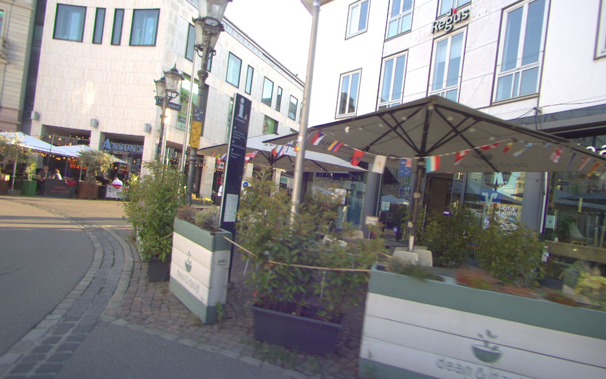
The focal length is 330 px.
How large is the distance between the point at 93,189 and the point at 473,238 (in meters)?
18.8

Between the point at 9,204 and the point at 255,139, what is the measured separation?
9.56m

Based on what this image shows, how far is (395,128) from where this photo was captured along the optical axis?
6.22 m

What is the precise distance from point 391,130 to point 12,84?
2821 cm

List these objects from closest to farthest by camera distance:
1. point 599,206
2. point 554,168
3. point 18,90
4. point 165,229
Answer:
point 165,229, point 554,168, point 599,206, point 18,90

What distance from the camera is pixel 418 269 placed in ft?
14.9

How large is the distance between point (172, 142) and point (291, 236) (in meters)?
23.1

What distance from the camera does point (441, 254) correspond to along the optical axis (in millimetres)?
6888

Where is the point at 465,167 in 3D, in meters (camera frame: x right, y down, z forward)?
(3.62, -0.46, 7.34)

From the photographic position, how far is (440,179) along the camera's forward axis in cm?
1723

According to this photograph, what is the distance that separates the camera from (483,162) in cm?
673

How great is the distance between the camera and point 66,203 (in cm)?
1454

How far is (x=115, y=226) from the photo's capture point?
10183 millimetres

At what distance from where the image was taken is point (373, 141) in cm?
703

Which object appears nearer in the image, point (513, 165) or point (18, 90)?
point (513, 165)

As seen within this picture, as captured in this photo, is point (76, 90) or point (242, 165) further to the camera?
point (76, 90)

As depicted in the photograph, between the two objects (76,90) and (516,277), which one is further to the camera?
(76,90)

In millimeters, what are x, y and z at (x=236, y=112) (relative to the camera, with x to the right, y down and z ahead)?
(-987, -1100, 4941)

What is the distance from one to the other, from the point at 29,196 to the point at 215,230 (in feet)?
55.9

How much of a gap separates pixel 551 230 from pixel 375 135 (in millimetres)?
5374

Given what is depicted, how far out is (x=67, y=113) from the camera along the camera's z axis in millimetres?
23855

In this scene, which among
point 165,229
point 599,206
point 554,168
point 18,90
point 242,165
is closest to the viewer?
point 165,229

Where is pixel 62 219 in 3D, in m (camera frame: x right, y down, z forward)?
(-7.24, 0.87, 9.92)
